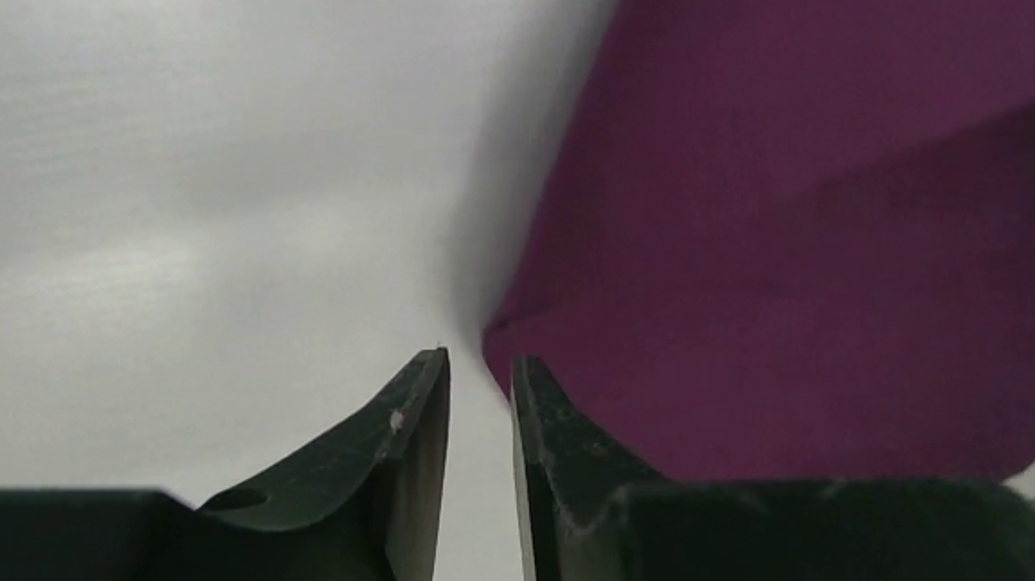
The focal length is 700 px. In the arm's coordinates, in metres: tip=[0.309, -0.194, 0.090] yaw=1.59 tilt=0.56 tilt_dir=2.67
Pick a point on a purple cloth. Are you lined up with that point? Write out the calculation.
Purple cloth: at (797, 264)
Spot straight below the gripper: (414, 246)
Gap right in the image ≈ 0.145 m
Gap up in the image ≈ -0.022 m
Image right, in the arm's axes = (cos(yaw), sin(yaw)) = (cos(1.59), sin(1.59)) = (-0.019, 1.000)
Image up, in the arm's axes = (-sin(yaw), cos(yaw)) = (-1.000, -0.019)
Move = gap right * image right + gap up * image up = 0.145 * (-0.019, 1.000) + (-0.022) * (-1.000, -0.019) = (0.019, 0.145) m
Target = tip + move = (0.309, -0.194) + (0.019, 0.145) = (0.328, -0.049) m
Distance to move = sqrt(0.019^2 + 0.145^2) = 0.146 m
Lined up (within 0.02 m)? 0.146 >= 0.02, so no
